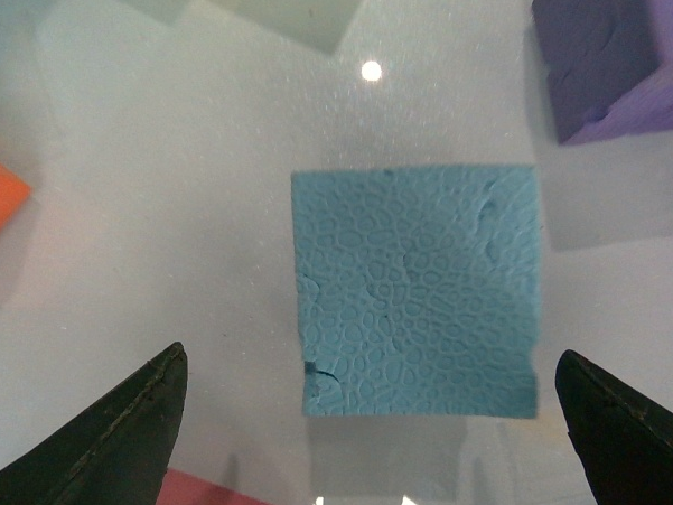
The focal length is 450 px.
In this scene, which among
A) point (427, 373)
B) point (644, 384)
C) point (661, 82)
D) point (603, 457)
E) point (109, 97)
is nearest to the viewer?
point (603, 457)

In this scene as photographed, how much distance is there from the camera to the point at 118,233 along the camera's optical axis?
20.0 centimetres

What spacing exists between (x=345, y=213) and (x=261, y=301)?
0.305ft

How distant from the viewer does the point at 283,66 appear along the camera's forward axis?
0.213m

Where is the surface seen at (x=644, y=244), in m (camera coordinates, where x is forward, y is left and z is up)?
(0.191, -0.133, 0.003)

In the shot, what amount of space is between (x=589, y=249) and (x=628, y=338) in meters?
0.040

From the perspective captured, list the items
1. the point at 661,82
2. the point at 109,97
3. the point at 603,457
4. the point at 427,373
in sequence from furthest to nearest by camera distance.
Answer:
the point at 109,97
the point at 661,82
the point at 427,373
the point at 603,457

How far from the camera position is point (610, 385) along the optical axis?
0.279 feet

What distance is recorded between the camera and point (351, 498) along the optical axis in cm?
17.6

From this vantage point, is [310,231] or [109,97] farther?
[109,97]

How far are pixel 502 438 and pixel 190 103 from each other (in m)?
0.203

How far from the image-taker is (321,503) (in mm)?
176

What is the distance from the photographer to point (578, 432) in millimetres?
91

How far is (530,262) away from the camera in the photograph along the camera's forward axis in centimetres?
10.8

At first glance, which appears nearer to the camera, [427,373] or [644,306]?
[427,373]

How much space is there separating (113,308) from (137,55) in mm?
123

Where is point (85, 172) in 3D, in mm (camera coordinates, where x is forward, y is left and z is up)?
(206, 116, 37)

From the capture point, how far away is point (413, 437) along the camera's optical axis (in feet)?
0.591

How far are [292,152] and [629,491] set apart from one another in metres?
0.171

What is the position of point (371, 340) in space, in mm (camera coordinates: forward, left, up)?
(109, -9, -22)

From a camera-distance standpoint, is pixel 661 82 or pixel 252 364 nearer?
pixel 661 82

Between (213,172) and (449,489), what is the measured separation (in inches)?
6.65

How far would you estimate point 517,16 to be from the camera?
0.210m
